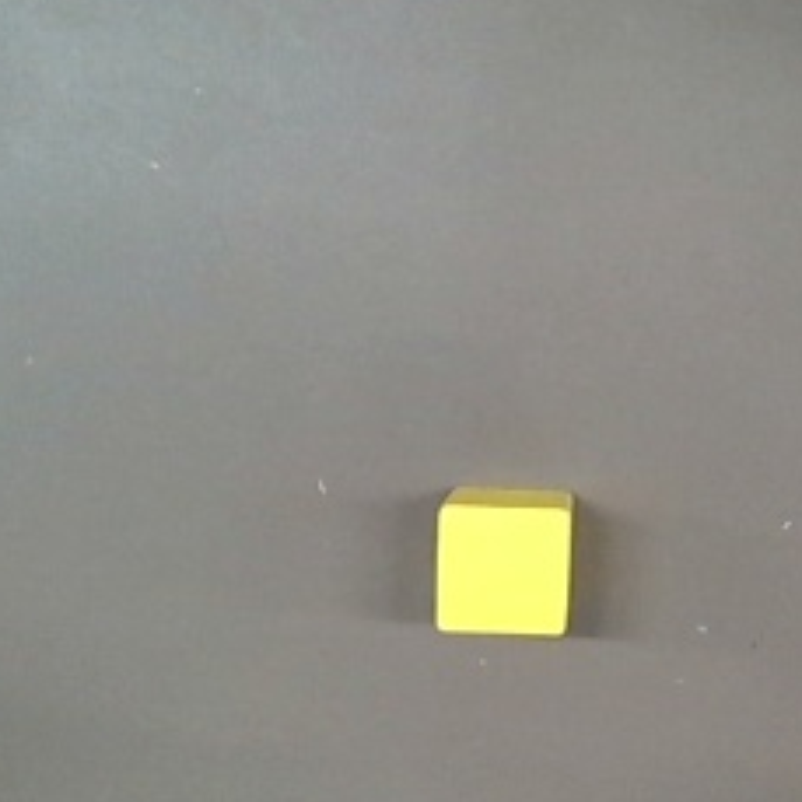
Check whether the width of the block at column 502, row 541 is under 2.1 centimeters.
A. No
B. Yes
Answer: A.
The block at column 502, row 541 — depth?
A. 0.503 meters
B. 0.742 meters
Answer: A.
